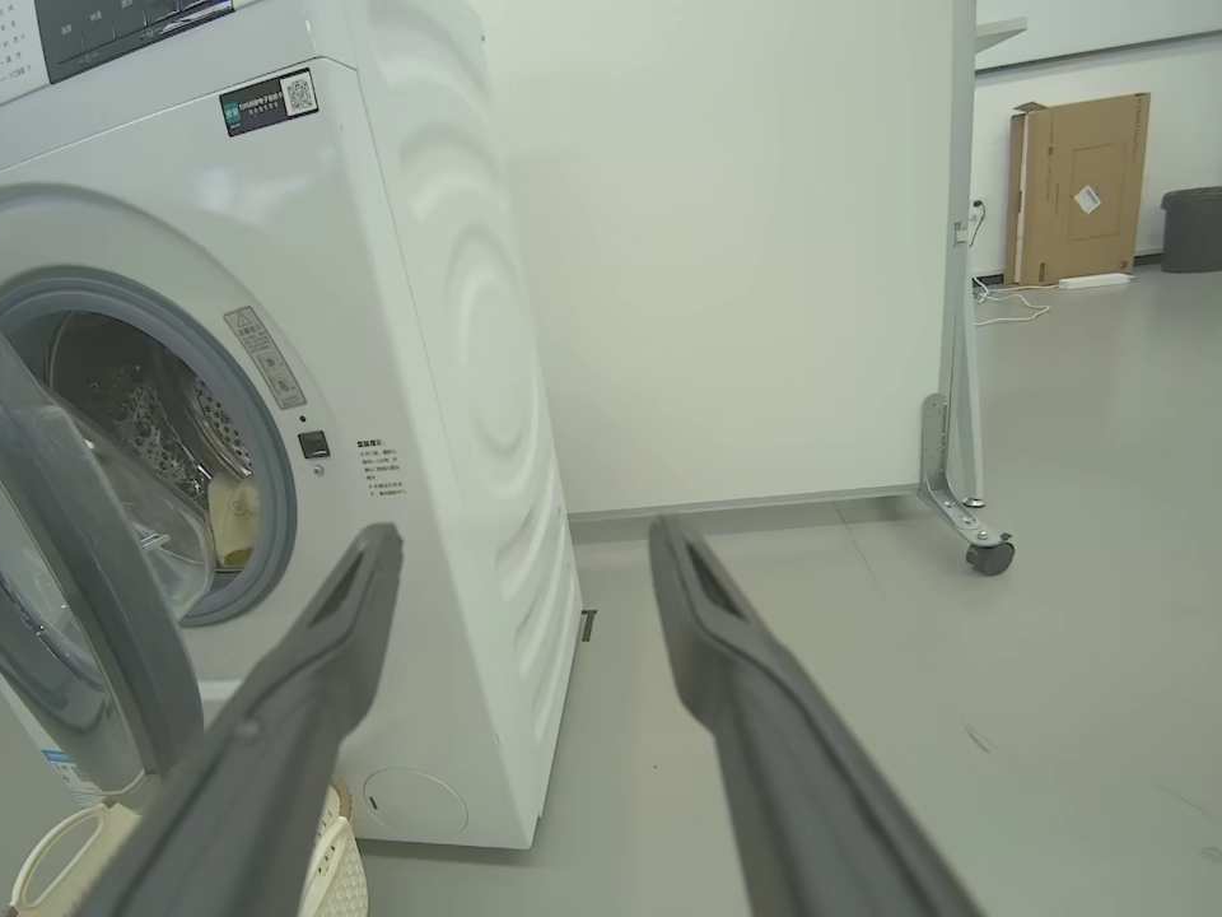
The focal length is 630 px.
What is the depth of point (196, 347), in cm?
47.1
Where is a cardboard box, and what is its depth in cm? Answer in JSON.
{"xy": [1074, 142], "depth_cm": 240.4}
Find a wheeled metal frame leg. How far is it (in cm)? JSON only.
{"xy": [990, 552], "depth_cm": 89.9}
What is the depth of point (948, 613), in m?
0.856
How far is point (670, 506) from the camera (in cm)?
114.5
